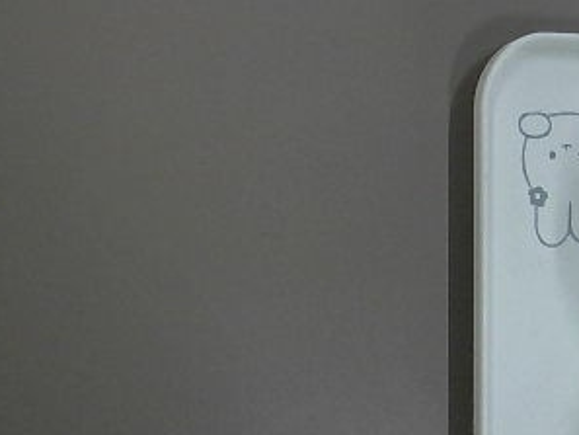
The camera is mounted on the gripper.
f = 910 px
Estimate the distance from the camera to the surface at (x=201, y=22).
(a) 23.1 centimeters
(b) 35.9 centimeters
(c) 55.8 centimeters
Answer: (b) 35.9 centimeters
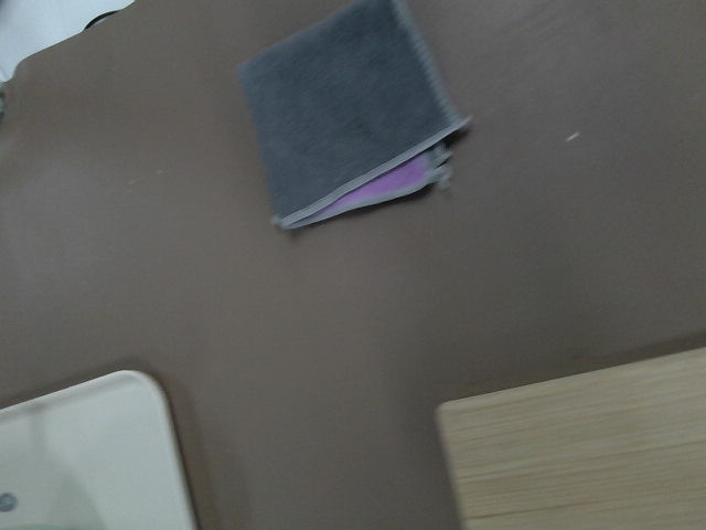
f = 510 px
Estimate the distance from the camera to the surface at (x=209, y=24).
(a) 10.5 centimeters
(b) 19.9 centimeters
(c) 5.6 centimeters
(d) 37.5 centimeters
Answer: (d) 37.5 centimeters
